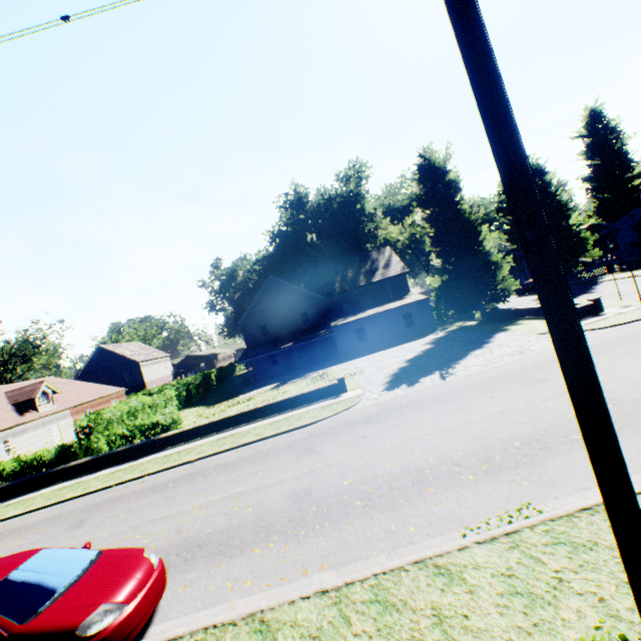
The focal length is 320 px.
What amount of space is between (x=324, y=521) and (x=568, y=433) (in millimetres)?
5787

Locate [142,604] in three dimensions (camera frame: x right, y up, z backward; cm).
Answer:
(-283, -452, -510)

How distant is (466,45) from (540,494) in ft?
21.9

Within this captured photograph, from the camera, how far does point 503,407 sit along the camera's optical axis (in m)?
9.59

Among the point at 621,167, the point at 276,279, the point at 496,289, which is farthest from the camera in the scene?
the point at 621,167

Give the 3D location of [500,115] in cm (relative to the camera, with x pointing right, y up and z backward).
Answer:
(146, 166, -260)

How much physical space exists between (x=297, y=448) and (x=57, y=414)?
36.2 metres

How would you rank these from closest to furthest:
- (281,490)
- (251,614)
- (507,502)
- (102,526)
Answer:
(251,614) < (507,502) < (281,490) < (102,526)

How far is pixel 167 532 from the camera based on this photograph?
8328mm

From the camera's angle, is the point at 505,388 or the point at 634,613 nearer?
the point at 634,613

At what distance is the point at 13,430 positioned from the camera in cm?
2947

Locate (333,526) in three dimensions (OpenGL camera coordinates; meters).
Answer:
(0.25, -4.19, -6.52)

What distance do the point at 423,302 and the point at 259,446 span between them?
24256mm

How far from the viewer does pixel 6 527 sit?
12727 mm

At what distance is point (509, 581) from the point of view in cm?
413

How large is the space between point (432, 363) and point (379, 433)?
9.12 metres

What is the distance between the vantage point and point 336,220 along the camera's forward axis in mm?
52281

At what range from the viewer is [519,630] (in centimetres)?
354

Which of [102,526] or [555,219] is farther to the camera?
[555,219]

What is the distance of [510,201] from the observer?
2678 millimetres

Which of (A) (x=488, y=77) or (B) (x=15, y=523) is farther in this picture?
(B) (x=15, y=523)

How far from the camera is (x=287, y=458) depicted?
10828 millimetres

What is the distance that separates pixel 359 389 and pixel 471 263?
652 inches
